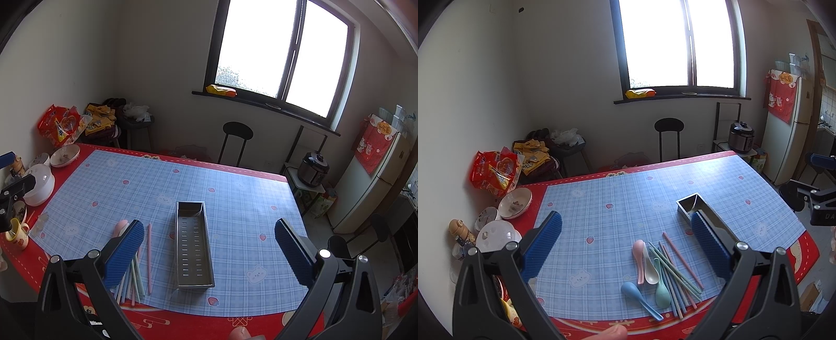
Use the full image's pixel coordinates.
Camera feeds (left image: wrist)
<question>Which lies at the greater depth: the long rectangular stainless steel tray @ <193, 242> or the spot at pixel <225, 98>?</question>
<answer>the spot at pixel <225, 98></answer>
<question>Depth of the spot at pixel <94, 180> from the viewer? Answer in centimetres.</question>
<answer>57.3 centimetres</answer>
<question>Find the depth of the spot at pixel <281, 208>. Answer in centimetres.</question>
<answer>61.6 centimetres</answer>
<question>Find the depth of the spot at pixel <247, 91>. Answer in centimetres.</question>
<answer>128.8 centimetres</answer>
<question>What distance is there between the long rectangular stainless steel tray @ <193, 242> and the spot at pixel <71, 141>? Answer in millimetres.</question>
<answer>935 millimetres</answer>
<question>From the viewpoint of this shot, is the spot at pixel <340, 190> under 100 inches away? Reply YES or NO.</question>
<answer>YES</answer>
